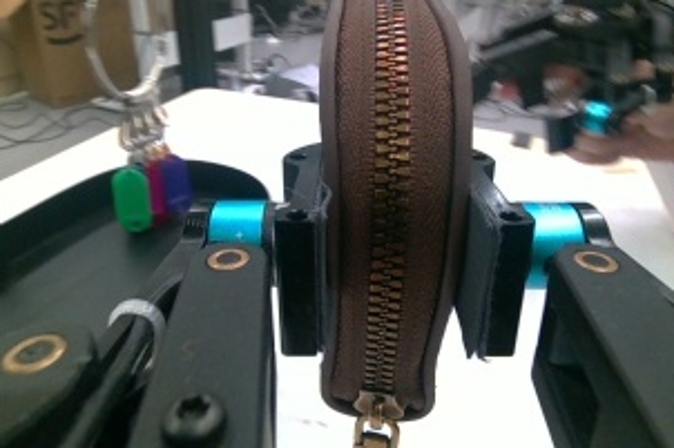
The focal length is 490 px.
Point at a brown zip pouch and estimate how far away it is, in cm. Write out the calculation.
Position in the image: (396, 61)
Edge pixels: (328, 207), (464, 211)
Span in pixels = √((464 - 328)² + (211 - 207)²) = 136 px
True span ≈ 2.4 cm
Distance from the camera = focal length · true span / span in pixels = 490 · 2.4 / 136 = 8.6 cm
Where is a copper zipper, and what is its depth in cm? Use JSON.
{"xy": [378, 408], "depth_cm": 9.9}
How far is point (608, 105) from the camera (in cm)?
25.1
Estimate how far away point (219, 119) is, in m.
0.56
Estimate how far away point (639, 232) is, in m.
0.38
